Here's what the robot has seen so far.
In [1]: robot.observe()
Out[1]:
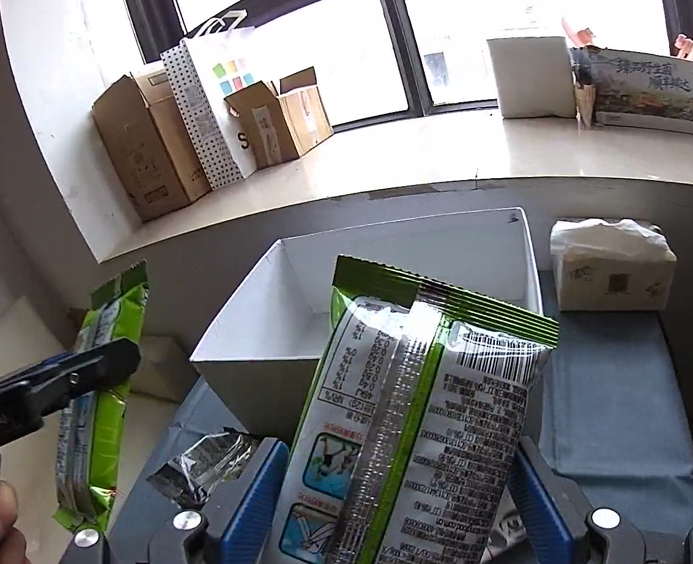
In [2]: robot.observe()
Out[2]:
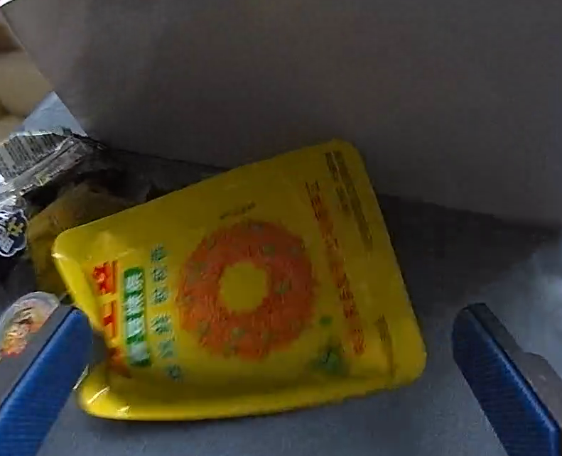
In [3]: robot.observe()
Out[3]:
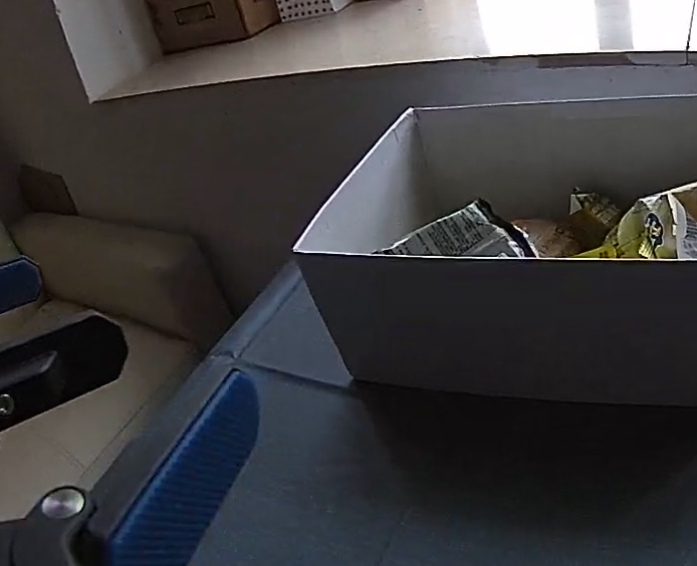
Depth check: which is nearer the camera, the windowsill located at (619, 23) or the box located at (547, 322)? box
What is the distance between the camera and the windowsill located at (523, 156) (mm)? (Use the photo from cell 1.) 463
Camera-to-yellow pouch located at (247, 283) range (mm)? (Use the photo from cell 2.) 142
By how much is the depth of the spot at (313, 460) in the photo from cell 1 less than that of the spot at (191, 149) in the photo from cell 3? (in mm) 790
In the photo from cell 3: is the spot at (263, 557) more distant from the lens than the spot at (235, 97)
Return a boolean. false
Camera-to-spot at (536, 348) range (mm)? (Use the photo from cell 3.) 355
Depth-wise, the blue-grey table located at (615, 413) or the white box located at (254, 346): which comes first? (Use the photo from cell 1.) blue-grey table
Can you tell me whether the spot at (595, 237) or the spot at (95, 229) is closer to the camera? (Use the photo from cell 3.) spot at (595, 237)
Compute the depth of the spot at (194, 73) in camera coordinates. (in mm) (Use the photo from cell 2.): 163
